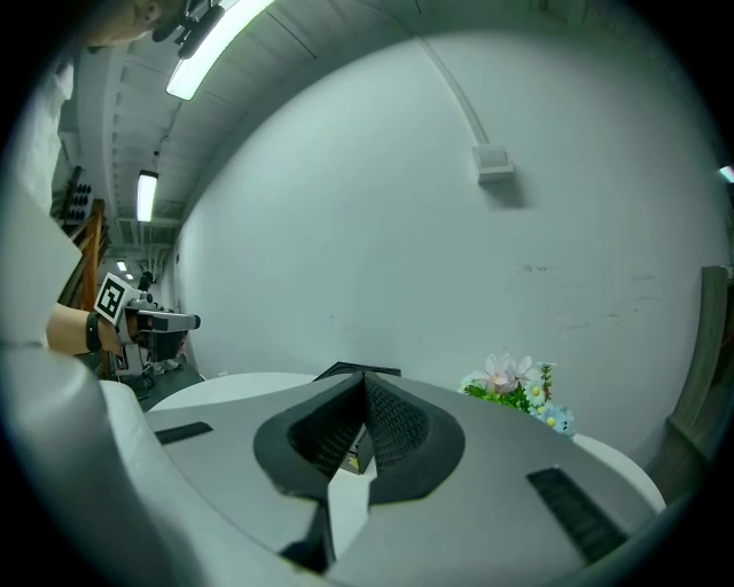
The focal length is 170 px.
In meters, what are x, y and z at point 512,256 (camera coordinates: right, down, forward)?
(0.341, -0.080, 0.332)

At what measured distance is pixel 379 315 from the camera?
494mm

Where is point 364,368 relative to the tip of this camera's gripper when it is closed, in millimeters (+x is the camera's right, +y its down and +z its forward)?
(0, 166, 354)

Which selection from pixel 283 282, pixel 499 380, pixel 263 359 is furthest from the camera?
pixel 263 359

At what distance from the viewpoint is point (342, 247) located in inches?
20.85

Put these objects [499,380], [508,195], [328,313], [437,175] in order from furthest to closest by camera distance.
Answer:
1. [328,313]
2. [437,175]
3. [508,195]
4. [499,380]

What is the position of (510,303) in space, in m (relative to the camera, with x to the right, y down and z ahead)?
(0.343, 0.030, 0.342)

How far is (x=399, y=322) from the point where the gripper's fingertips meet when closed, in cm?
37.7

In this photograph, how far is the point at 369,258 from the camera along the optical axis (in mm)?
493

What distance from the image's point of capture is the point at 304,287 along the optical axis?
24.10 inches

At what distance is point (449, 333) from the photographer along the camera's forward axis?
41.2cm

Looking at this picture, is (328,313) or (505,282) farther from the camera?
(328,313)

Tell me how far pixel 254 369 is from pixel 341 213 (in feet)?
3.249

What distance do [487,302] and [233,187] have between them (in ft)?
4.734

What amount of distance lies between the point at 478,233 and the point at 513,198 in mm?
128

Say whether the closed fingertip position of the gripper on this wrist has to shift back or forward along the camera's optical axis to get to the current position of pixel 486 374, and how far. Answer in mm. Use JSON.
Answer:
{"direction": "forward", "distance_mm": 109}

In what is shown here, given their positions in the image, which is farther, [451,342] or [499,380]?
[451,342]

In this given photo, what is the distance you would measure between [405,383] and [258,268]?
33.77 inches

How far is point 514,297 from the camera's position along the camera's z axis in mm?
337

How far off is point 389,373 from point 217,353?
159.4cm

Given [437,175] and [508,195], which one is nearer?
[508,195]

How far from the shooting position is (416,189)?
41.6cm

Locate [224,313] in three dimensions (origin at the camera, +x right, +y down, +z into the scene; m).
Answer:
(-0.984, 0.160, 0.997)

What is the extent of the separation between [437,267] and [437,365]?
260 mm

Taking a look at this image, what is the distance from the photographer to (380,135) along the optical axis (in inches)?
17.33

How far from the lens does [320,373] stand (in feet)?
2.010

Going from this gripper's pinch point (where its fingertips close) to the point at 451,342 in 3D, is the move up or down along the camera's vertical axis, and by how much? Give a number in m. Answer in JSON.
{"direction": "down", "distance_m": 0.081}
